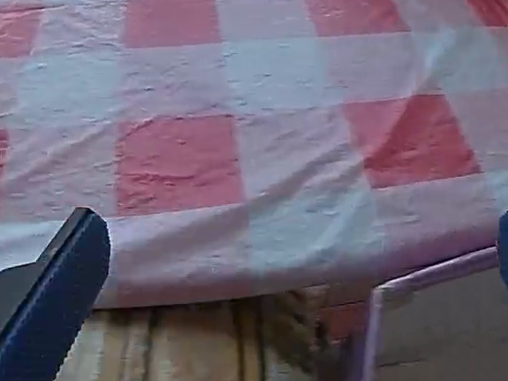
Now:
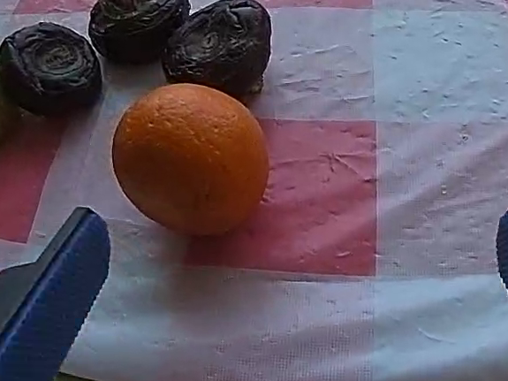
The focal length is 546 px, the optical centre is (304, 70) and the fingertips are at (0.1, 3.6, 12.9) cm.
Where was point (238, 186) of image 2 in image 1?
out of view
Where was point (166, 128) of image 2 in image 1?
out of view
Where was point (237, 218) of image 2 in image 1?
out of view
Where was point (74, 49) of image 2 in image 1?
out of view
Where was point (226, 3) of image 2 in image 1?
out of view
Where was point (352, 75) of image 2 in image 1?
[3, 101]
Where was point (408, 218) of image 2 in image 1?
[18, 187]
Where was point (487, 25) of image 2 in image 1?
[102, 60]
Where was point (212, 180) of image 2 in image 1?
out of view
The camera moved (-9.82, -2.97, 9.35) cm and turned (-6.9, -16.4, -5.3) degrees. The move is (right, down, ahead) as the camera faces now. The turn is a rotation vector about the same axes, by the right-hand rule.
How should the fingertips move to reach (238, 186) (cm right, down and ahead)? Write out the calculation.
Same point in image 1: out of view, so can't triangulate
Depth by eye ≈ 13.8 cm
Right of the camera = (x - centre x) * depth / focal length = (238 - 304) * 13.8 / 546 = -1.7 cm
Down from the camera = (y - centre y) * depth / focal length = (186 - 70) * 13.8 / 546 = 2.9 cm
From the fingertips = (right, down, depth) - fingertips = (-1.7, 2.9, 13.8) - (0.1, 3.6, 12.9) = (-1.8, -0.7, 0.9) cm
If I closed now, would that point be between the fingertips? maybe
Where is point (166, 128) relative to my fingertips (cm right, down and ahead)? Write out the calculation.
Same point in image 1: out of view, so can't triangulate
Depth by eye ≈ 13.7 cm
Right of the camera = (x - centre x) * depth / focal length = (166 - 304) * 13.7 / 546 = -3.5 cm
Down from the camera = (y - centre y) * depth / focal length = (128 - 70) * 13.7 / 546 = 1.5 cm
From the fingertips = (right, down, depth) - fingertips = (-3.5, 1.5, 13.7) - (0.1, 3.6, 12.9) = (-3.6, -2.1, 0.8) cm
If I closed now, would that point be between the fingertips? no
